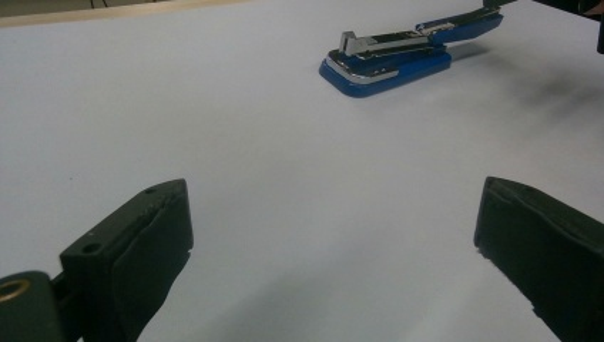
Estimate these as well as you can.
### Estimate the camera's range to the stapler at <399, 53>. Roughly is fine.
27 cm

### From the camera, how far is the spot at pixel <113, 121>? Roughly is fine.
21 cm

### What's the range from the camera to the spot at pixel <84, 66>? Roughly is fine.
25 cm

